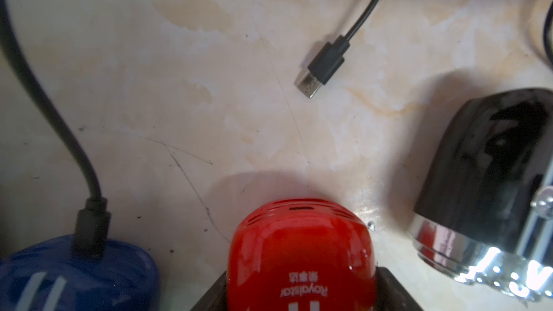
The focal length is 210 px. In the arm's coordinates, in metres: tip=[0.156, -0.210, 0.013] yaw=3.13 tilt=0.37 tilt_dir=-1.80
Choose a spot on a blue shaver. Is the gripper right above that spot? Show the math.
Blue shaver: pixel (74, 293)
Spot straight below the gripper: (302, 284)
Error right in the picture ≈ -0.074 m
Error up in the picture ≈ 0.016 m, after correcting for the viewing angle (in raw pixels, the point is below the landing spot)
Picture right, in the arm's axes = (cos(yaw), sin(yaw)) = (cos(3.13), sin(3.13)) = (-1.000, 0.012)
Picture up, in the arm's axes = (-sin(yaw), cos(yaw)) = (-0.012, -1.000)
Move = error right × picture right + error up × picture up = -0.074 × (-1.000, 0.012) + 0.016 × (-0.012, -1.000) = (0.074, -0.017) m
Target = tip + move = (0.156, -0.210) + (0.074, -0.017) = (0.230, -0.227) m
Length of the move = √(0.074² + (-0.017)²) = 0.076 m
Lined up (within 0.02 m)? 0.076 ≥ 0.02, so no
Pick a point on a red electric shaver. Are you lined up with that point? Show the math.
Red electric shaver: pixel (302, 261)
Spot straight below the gripper: (302, 284)
Error right in the picture ≈ -0.002 m
Error up in the picture ≈ 0.025 m
Picture right, in the arm's axes = (cos(yaw), sin(yaw)) = (cos(3.13), sin(3.13)) = (-1.000, 0.012)
Picture up, in the arm's axes = (-sin(yaw), cos(yaw)) = (-0.012, -1.000)
Move = error right × picture right + error up × picture up = -0.002 × (-1.000, 0.012) + 0.025 × (-0.012, -1.000) = (0.002, -0.025) m
Target = tip + move = (0.156, -0.210) + (0.002, -0.025) = (0.158, -0.235) m
Length of the move = √(0.002² + (-0.025)²) = 0.025 m
Lined up (within 0.02 m)? 0.025 ≥ 0.02, so no
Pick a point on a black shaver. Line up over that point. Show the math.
Black shaver: pixel (501, 193)
Spot straight below the gripper: (302, 284)
Error right in the picture ≈ 0.063 m
Error up in the picture ≈ 0.044 m
Picture right, in the arm's axes = (cos(yaw), sin(yaw)) = (cos(3.13), sin(3.13)) = (-1.000, 0.012)
Picture up, in the arm's axes = (-sin(yaw), cos(yaw)) = (-0.012, -1.000)
Move = error right × picture right + error up × picture up = 0.063 × (-1.000, 0.012) + 0.044 × (-0.012, -1.000) = (-0.064, -0.043) m
Target = tip + move = (0.156, -0.210) + (-0.064, -0.043) = (0.092, -0.253) m
Length of the move = √((-0.064)² + (-0.043)²) = 0.077 m
Lined up before moving (within 0.02 m)? 0.077 ≥ 0.02, so no
